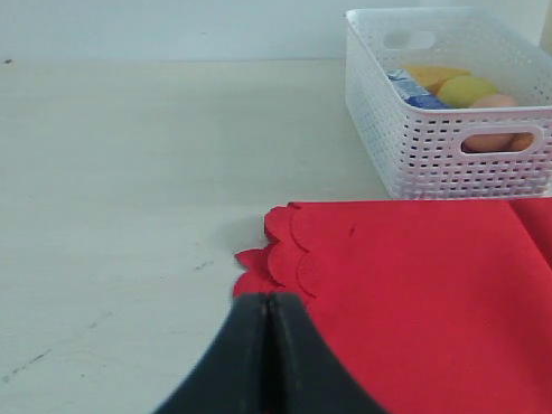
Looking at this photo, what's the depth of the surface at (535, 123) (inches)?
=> 15.2 inches
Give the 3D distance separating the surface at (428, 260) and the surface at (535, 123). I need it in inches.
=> 4.8 inches
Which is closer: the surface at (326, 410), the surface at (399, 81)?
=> the surface at (326, 410)
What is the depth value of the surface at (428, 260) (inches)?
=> 14.8 inches
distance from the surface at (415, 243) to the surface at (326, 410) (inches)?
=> 12.8 inches
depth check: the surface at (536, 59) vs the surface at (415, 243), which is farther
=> the surface at (536, 59)
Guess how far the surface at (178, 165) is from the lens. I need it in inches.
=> 18.7 inches
